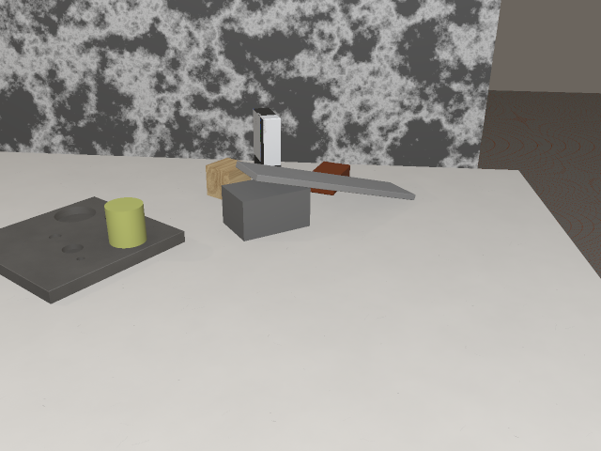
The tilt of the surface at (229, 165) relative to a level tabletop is 1 deg.
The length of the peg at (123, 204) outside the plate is 4.2 cm.
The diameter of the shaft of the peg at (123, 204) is 4.0 cm.
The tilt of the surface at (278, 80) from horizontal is 90 deg.
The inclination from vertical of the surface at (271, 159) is 0 deg.
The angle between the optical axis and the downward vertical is 65 deg.
